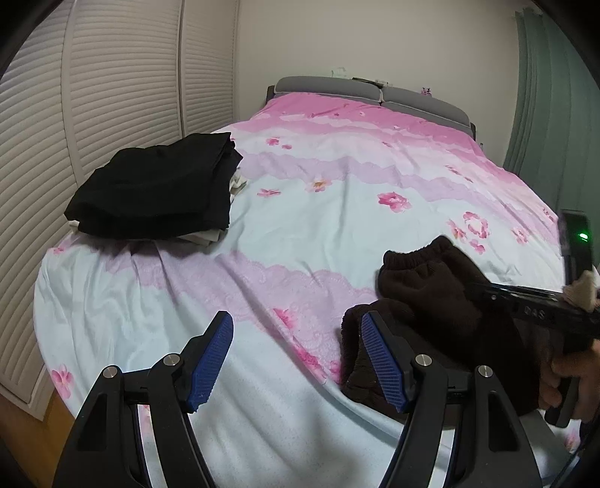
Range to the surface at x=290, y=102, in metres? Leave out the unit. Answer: 1.268
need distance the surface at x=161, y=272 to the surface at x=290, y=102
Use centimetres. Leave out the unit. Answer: 143.0
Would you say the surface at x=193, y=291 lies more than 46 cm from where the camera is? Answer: No
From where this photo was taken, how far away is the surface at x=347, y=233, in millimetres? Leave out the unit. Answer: 339
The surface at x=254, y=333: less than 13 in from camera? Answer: Yes
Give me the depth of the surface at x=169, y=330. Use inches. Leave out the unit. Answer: 8.6
